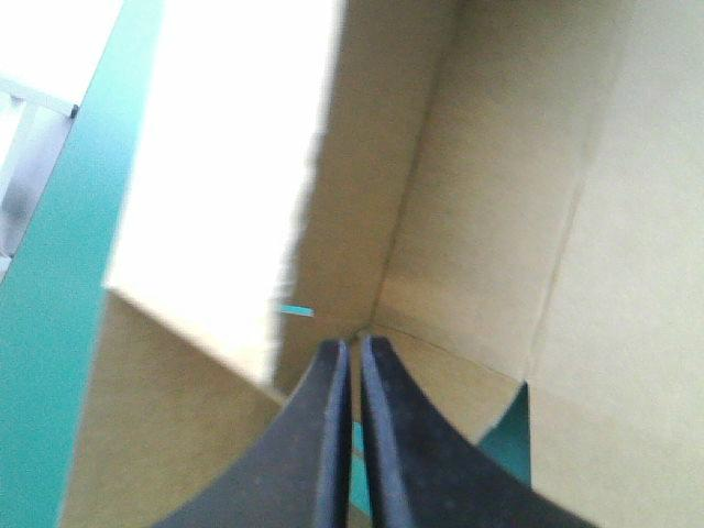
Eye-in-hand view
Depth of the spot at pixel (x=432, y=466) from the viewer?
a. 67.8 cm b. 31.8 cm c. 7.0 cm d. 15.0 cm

c

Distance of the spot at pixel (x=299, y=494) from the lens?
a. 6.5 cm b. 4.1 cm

a

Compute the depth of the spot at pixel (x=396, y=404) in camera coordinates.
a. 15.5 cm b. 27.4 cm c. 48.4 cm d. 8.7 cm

d

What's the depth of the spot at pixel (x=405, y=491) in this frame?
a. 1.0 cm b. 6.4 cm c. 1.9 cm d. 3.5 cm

b

